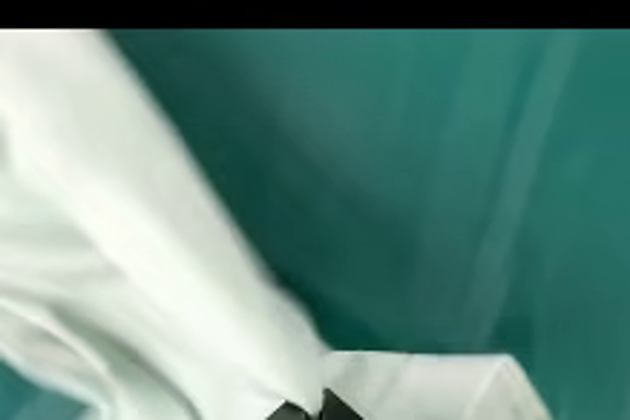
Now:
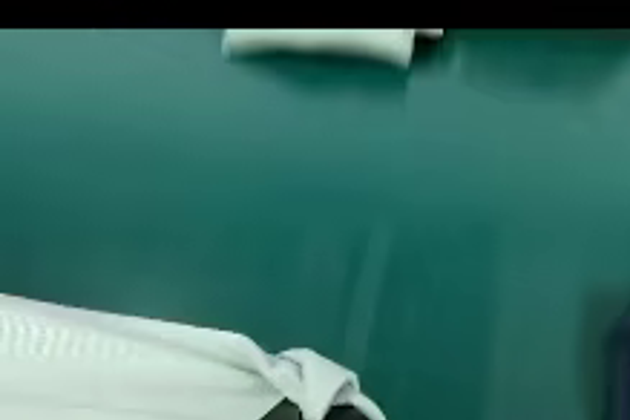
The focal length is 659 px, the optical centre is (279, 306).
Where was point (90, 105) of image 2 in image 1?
out of view
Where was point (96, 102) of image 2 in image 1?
out of view
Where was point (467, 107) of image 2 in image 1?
out of view
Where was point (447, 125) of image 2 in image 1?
out of view
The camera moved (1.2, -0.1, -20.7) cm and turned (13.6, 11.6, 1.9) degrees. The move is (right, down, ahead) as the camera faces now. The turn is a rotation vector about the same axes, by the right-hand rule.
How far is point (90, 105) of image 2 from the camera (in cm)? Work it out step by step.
Same point in image 1: out of view, so can't triangulate
Estimated depth ≈ 55.9 cm
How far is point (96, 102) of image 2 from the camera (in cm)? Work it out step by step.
Same point in image 1: out of view, so can't triangulate
Estimated depth ≈ 56.0 cm
